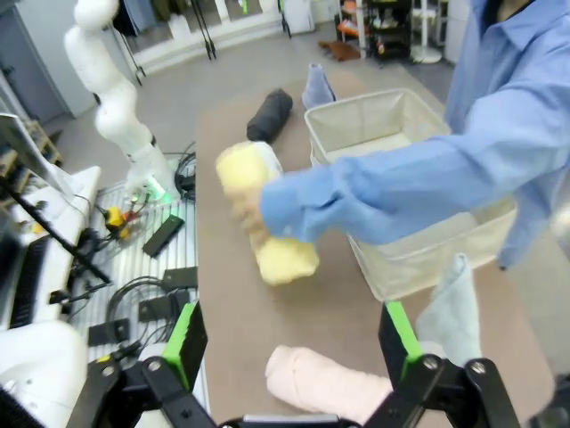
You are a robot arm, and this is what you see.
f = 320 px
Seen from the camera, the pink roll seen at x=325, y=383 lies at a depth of 42.1 centimeters.
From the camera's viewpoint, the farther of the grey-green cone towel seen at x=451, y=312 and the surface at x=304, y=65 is the surface at x=304, y=65.
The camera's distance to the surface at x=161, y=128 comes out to 283.4 centimeters.
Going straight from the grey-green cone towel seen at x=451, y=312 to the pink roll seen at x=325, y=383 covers 20.1 centimeters.
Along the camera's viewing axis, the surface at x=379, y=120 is 78.5 centimeters out.
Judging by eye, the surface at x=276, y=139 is 91.5 centimeters from the camera.
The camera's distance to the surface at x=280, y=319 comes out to 58.0 centimeters.
